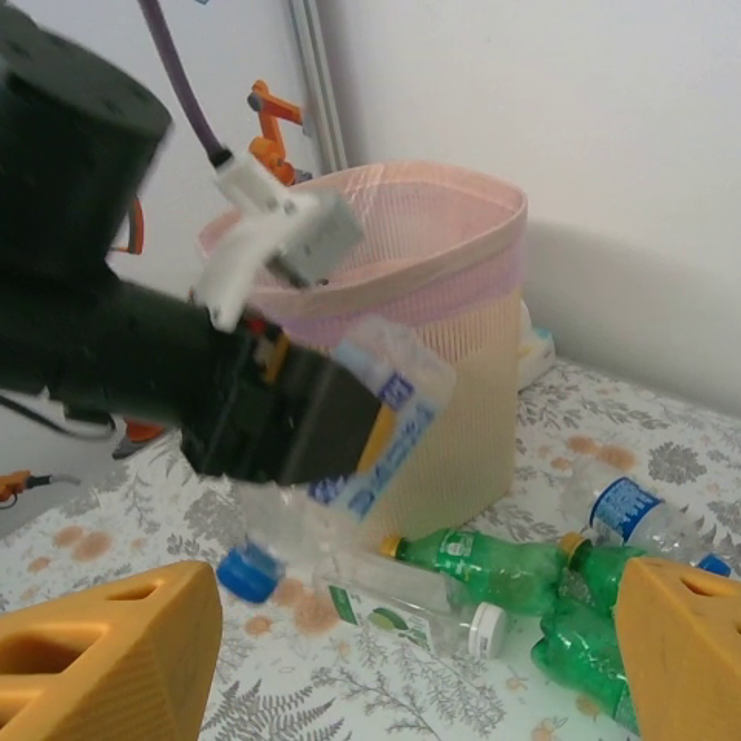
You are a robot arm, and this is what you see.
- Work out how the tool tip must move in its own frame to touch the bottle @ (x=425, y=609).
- right by 0.7 centimeters, down by 31.3 centimeters, forward by 28.0 centimeters
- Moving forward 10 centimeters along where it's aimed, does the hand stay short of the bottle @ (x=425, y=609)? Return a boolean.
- true
